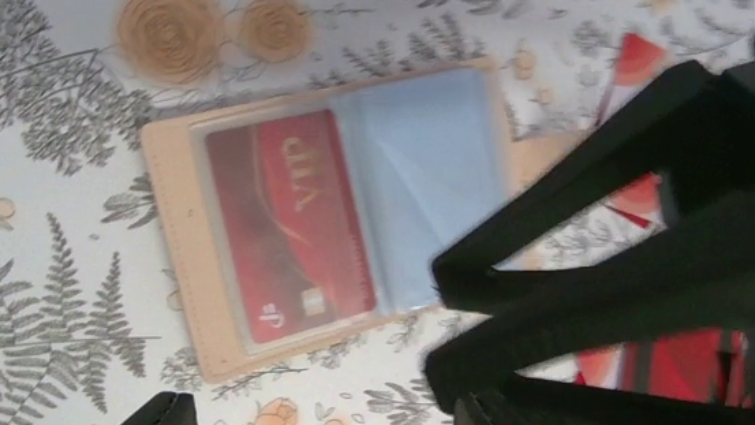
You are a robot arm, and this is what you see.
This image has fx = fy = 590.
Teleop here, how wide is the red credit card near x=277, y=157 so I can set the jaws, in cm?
Something like 5.5cm.
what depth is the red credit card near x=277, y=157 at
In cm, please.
23.4cm or so.
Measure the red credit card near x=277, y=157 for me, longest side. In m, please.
About 0.085m, I think.
